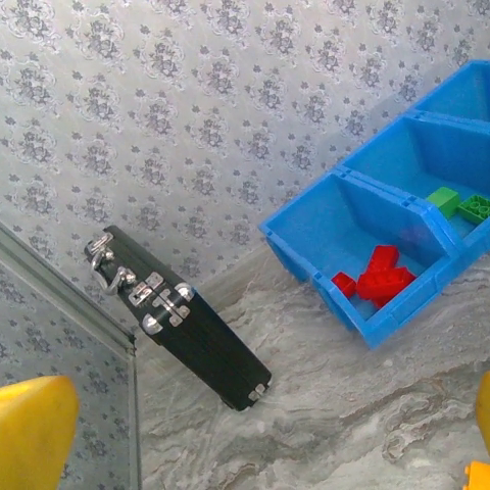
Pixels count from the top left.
[request] How wide is the black latched case where the fingers would close on it?
Options: 4.9 in | 1.3 in | 0.7 in | 2.5 in
[reply] 2.5 in
[request] Let me know the depth of the green brick located at (x=445, y=198).
Options: 13.4 in | 22.6 in
[reply] 22.6 in
[request] What is the true length of the black latched case, not its size in pixels?
Options: 8.4 in | 12.6 in
[reply] 12.6 in
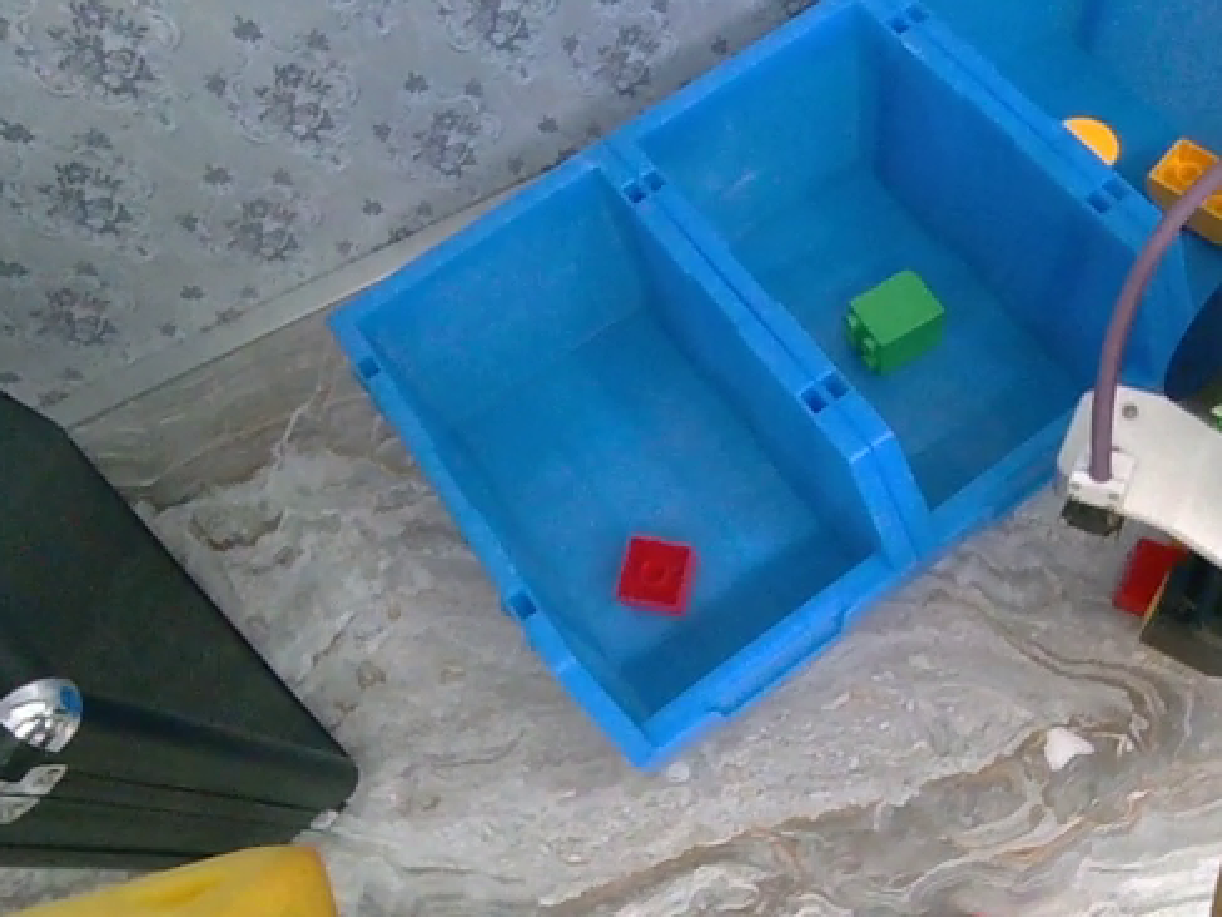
[request] How wide is the red lego located at (x=654, y=577) where the fingers would close on it?
Options: 4.2 in | 0.8 in | 2.4 in | 1.4 in
[reply] 1.4 in
[request] Let me know the depth of the blue tray located at (x=622, y=362).
Options: 21.2 in | 10.7 in
[reply] 21.2 in
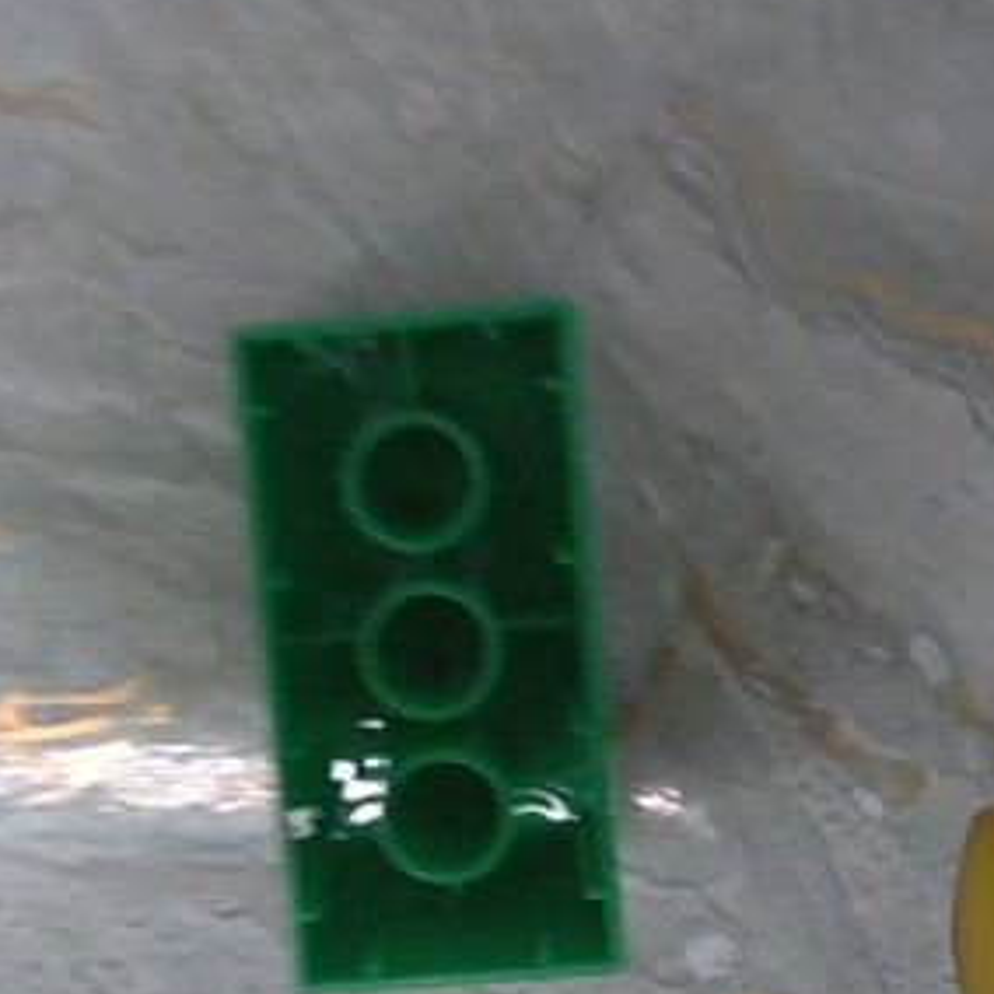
[request] Let me know the depth of the green brick.
Options: 5.1 in | 7.7 in
[reply] 5.1 in
